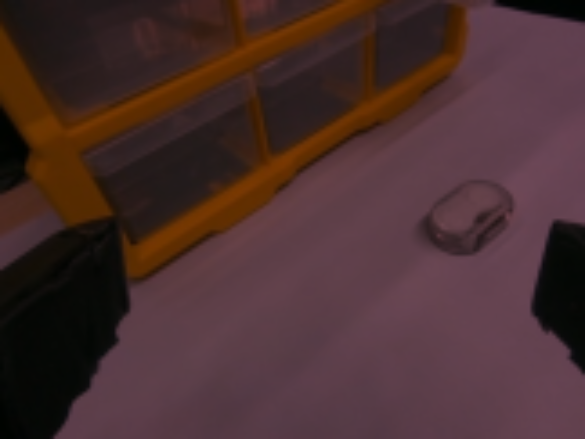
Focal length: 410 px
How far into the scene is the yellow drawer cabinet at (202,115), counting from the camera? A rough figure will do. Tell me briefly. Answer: Close to 25 centimetres.
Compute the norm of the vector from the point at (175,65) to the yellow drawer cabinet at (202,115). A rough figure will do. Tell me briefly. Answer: Estimated: 3 centimetres.
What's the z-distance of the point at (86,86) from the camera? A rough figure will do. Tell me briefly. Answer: 21 centimetres, roughly.
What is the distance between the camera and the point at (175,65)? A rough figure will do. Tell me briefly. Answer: Estimated at 24 centimetres.
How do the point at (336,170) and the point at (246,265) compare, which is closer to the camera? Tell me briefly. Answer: I'd say the point at (246,265).
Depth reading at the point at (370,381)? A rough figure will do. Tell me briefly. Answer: Maybe 23 centimetres.
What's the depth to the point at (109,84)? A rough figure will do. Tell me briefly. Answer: Estimated at 22 centimetres.
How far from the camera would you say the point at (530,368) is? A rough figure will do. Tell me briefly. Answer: 22 centimetres, roughly.
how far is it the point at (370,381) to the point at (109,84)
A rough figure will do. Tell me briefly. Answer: My estimate is 21 centimetres.
